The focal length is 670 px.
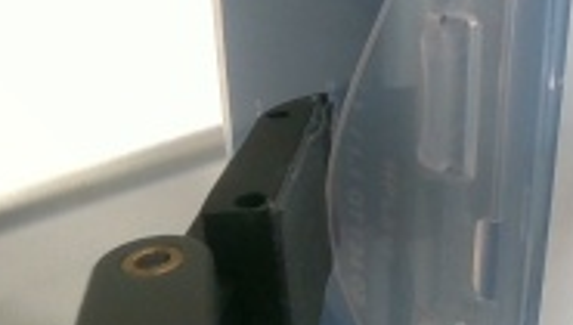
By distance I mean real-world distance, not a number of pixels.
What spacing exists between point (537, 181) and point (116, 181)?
1.048 ft

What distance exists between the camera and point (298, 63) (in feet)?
0.433

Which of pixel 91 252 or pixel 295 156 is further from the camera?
pixel 91 252

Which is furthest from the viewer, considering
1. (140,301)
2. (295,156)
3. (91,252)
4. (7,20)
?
(7,20)

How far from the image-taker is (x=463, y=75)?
0.095 metres

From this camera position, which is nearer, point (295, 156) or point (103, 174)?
point (295, 156)

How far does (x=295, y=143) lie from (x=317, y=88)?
36 millimetres

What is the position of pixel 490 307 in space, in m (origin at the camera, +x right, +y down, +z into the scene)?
(0.033, 0.024, 0.105)

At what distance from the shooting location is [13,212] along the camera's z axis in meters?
0.354

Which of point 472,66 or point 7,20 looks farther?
point 7,20

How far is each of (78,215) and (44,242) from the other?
2.2 cm

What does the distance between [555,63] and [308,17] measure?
1.98 inches

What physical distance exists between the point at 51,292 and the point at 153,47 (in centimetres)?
16.9

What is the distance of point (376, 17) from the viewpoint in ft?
0.363

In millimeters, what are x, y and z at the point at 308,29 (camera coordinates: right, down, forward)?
(4, -25, 127)

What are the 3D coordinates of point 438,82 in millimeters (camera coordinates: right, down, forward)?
(22, -12, 97)

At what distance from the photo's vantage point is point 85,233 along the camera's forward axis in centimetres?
36.5

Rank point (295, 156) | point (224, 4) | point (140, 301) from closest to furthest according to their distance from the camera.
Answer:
point (140, 301), point (295, 156), point (224, 4)

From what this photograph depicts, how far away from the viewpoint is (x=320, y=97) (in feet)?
0.368

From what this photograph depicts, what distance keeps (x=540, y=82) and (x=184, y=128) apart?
35.1 centimetres

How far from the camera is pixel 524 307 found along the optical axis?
0.103 metres

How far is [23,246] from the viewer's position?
0.348 meters

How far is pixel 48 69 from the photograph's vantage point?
400mm
